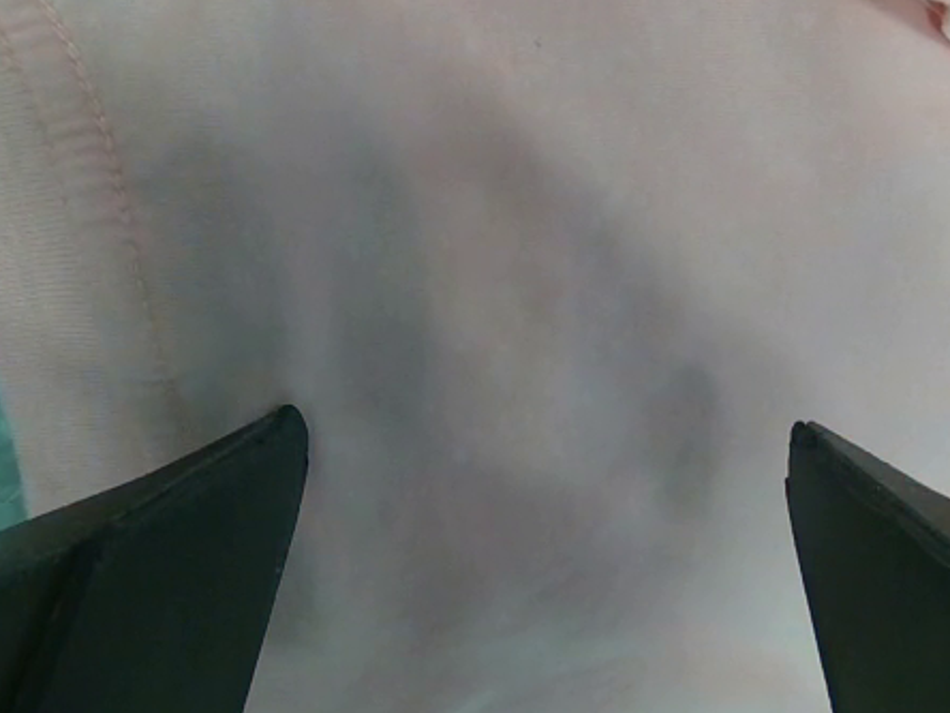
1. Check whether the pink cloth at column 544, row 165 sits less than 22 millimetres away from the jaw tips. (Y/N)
N
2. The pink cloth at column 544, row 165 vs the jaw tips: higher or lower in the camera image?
higher
